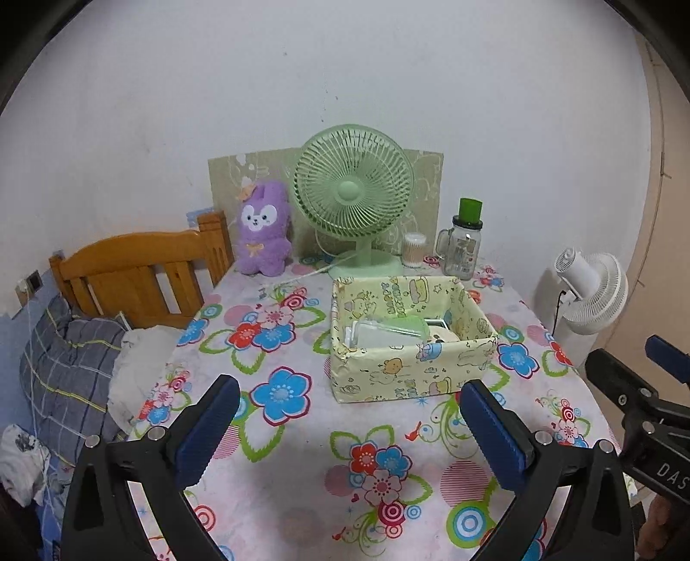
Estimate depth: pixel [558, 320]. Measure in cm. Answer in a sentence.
The estimated depth of pixel [558, 320] from the camera is 66.8 cm.
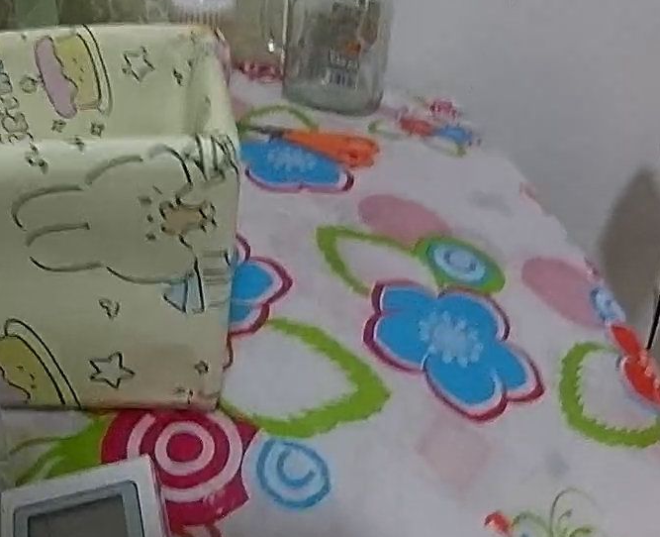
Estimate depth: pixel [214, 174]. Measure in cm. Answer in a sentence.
The estimated depth of pixel [214, 174] from the camera is 14.9 cm.
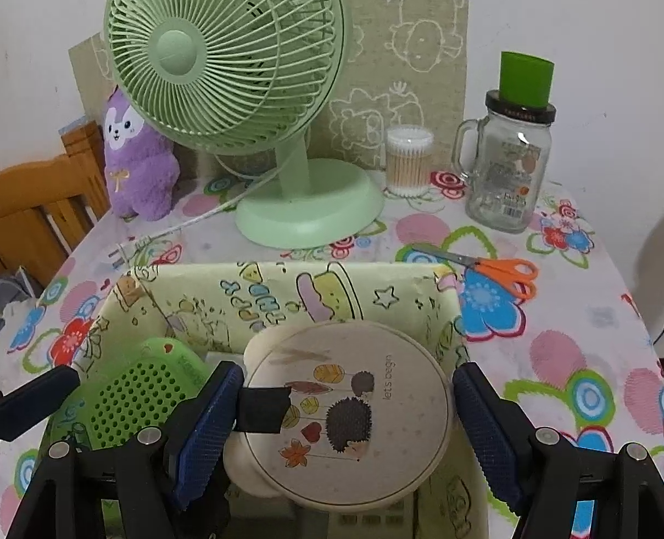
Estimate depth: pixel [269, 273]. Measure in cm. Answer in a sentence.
The estimated depth of pixel [269, 273] from the camera is 17.8 cm.
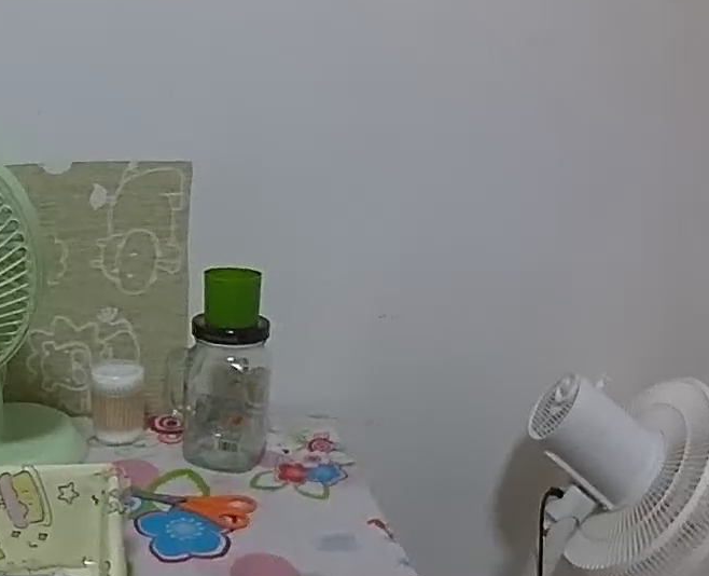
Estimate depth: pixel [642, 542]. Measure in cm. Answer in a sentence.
The estimated depth of pixel [642, 542] from the camera is 67.0 cm.
